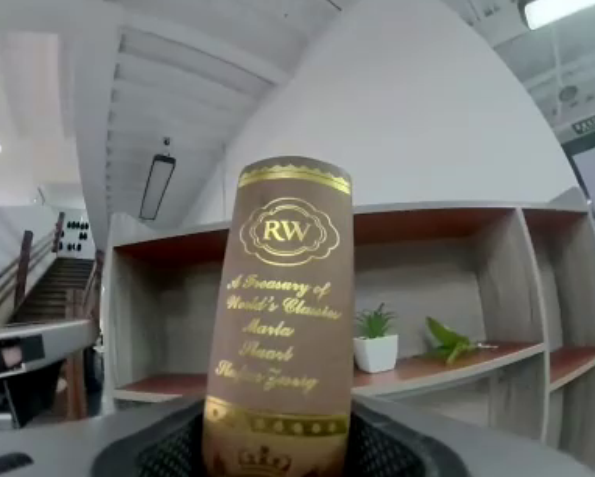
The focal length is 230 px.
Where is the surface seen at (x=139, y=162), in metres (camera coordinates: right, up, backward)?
(-1.649, 0.863, -2.194)

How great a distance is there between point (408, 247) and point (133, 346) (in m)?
0.500

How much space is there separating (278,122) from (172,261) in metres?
1.420

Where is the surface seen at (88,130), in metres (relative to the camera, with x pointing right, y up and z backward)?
(-1.682, 0.979, -1.484)

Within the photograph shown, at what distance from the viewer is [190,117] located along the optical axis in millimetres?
1872

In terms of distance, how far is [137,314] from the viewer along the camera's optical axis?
315 millimetres

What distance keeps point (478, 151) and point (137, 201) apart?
11.397 ft

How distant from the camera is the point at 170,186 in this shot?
2.676 meters

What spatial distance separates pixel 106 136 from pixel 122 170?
619 millimetres

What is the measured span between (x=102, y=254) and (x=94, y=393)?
270.9 centimetres

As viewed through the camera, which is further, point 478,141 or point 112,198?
point 112,198

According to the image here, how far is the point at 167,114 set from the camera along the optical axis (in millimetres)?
1777

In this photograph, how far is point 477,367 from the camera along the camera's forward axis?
0.228m

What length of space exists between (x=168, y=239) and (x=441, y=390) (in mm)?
524

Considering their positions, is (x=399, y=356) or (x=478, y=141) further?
(x=478, y=141)

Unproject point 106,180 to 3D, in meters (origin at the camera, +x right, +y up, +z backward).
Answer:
(-2.181, 0.768, -2.263)

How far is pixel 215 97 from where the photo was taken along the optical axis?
1.747 m

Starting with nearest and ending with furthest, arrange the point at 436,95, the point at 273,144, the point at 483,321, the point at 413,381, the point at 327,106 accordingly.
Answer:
the point at 413,381, the point at 483,321, the point at 436,95, the point at 327,106, the point at 273,144

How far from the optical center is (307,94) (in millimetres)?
1321

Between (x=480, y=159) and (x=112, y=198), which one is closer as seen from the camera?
(x=480, y=159)

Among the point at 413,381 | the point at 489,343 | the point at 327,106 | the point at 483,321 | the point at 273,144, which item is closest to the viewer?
the point at 413,381

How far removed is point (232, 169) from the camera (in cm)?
202.2

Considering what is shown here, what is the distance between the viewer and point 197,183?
8.970 ft
